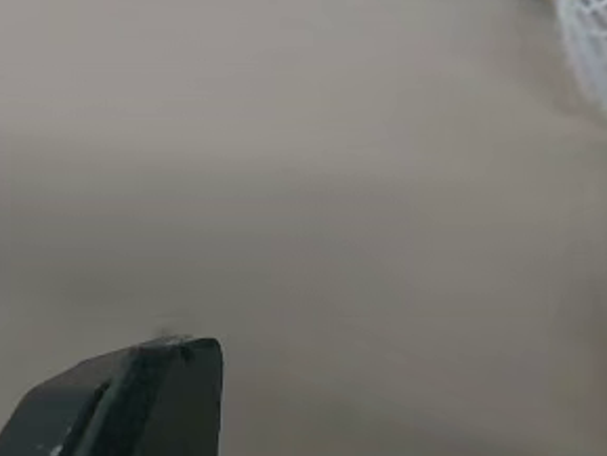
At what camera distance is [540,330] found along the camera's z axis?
15.5cm

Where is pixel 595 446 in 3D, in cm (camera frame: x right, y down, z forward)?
(4.9, 3.7, 13.3)

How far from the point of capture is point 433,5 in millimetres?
248

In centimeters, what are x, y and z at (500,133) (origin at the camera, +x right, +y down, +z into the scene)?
(4.9, -2.4, 20.3)

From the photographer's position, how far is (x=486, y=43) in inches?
9.08

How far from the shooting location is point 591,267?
6.49 inches

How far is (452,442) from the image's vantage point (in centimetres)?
13.8

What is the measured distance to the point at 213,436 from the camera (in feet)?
0.309

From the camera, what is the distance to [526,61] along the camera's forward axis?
8.73 inches

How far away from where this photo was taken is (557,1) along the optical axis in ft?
0.690

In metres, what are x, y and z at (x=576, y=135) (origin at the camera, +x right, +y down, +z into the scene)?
(0.067, -0.023, 0.197)

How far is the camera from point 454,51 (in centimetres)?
23.1
